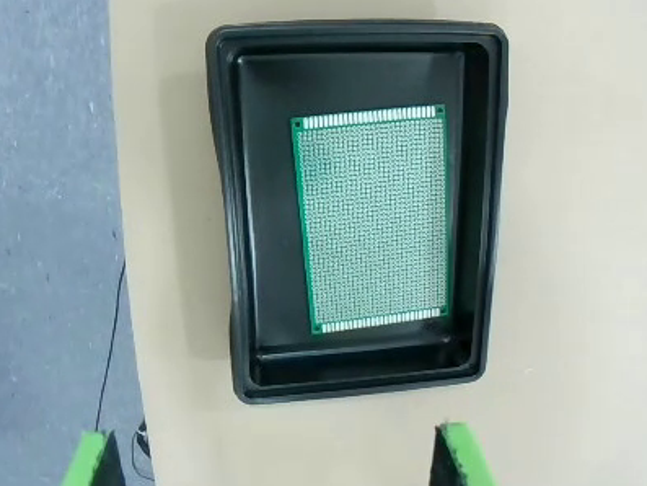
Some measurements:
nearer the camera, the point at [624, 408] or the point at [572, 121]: The point at [572, 121]
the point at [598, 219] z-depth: 0.33 m
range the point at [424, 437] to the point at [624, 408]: 0.16 m
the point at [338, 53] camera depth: 0.27 m
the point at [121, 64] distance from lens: 0.27 m
